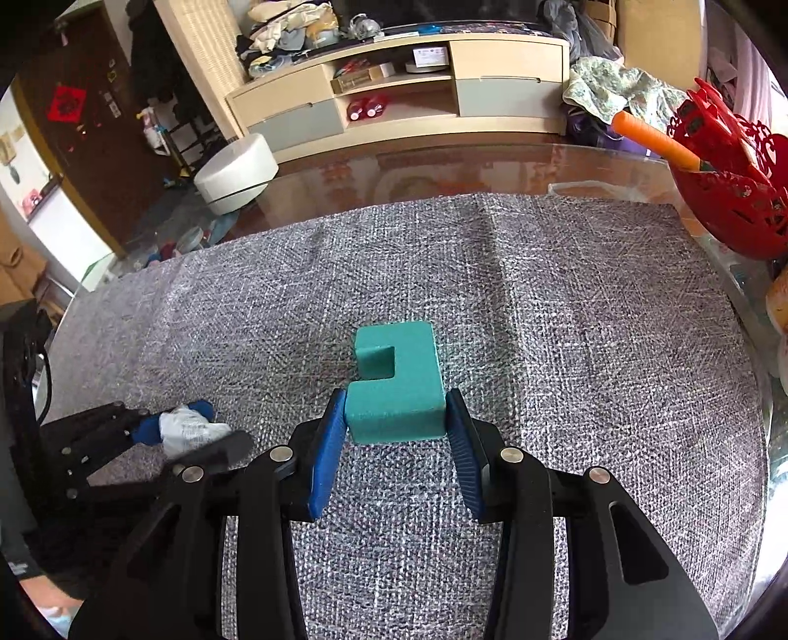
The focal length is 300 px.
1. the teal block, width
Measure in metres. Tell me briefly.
0.036 m, roughly.
